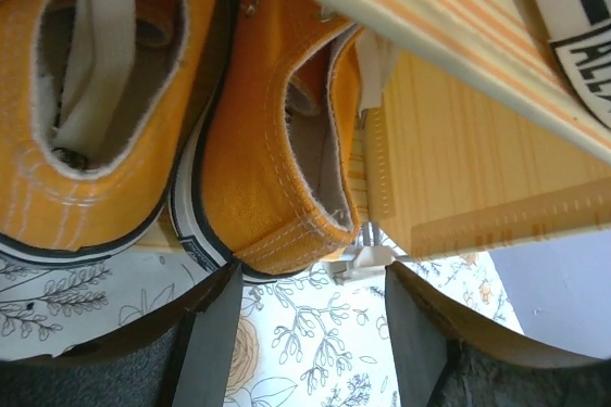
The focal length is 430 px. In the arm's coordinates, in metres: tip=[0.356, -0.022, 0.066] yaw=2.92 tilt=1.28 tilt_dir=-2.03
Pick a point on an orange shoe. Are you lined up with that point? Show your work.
Orange shoe: at (148, 13)
Going straight down, the gripper lands at: (228, 293)
Offset right in the image ≈ -0.069 m
Offset up in the image ≈ 0.064 m
Image right, in the arm's axes = (cos(yaw), sin(yaw)) = (cos(2.92), sin(2.92)) = (-0.976, 0.220)
Image up, in the arm's axes = (-sin(yaw), cos(yaw)) = (-0.220, -0.976)
Move = offset right × image right + offset up × image up = -0.069 × (-0.976, 0.220) + 0.064 × (-0.220, -0.976) = (0.053, -0.078) m
New position = tip + move = (0.356, -0.022) + (0.053, -0.078) = (0.409, -0.100) m
Length of the move = √(0.053² + (-0.078)²) = 0.094 m
Lined up (within 0.02 m)? 0.094 ≥ 0.02, so no
